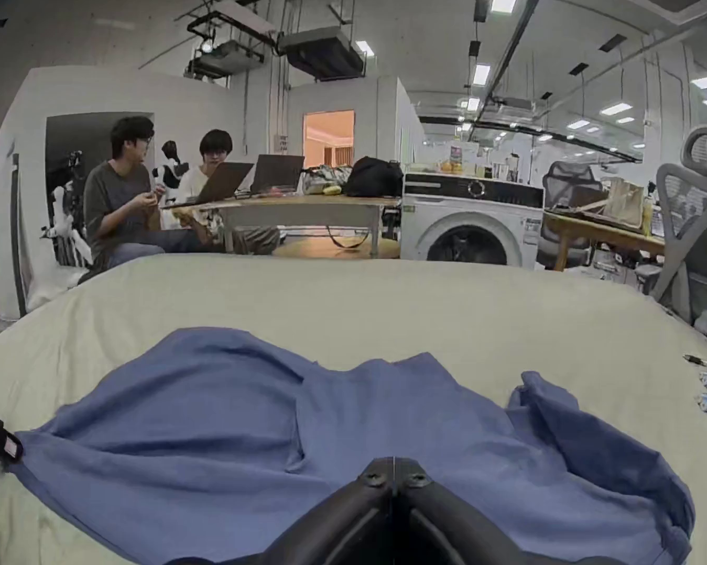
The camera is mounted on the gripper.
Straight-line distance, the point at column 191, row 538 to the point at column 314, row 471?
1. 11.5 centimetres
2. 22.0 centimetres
1
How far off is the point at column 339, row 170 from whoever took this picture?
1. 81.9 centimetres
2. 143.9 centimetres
2
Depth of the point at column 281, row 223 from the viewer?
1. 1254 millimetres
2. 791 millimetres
1
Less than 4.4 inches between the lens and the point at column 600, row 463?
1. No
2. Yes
1
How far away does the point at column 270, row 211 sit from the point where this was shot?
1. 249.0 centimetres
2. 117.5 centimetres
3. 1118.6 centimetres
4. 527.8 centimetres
2
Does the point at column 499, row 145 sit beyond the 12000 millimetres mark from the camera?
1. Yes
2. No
2
